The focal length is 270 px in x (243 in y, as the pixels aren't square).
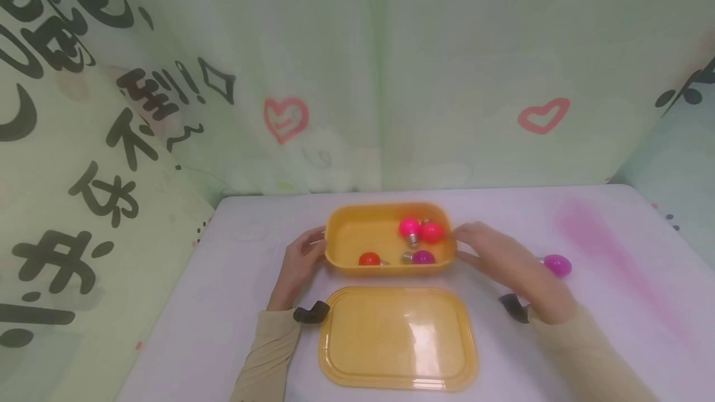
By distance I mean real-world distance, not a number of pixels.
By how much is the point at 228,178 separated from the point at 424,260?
0.526 metres

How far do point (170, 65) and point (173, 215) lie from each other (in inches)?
12.04

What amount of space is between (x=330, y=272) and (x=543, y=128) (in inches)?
20.72

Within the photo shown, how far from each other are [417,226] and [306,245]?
0.228 m

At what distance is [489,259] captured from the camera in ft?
1.237

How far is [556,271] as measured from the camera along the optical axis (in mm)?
472

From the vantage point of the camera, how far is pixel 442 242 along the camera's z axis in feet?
1.791

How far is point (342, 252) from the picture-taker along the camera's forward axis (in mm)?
578

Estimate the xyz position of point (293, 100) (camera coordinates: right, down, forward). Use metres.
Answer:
(-0.109, -0.224, 0.548)

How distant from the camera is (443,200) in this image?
66.7 centimetres

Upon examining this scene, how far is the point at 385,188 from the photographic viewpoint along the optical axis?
69.4 cm

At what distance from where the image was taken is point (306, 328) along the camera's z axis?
1.594 ft

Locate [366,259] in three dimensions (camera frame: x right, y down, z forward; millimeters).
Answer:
(36, 126, 523)

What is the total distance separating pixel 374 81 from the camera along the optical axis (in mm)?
504

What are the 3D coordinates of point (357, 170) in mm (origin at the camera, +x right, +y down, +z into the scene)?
(22, -80, 658)

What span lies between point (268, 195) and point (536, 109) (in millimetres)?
637

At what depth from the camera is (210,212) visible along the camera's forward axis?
0.688m
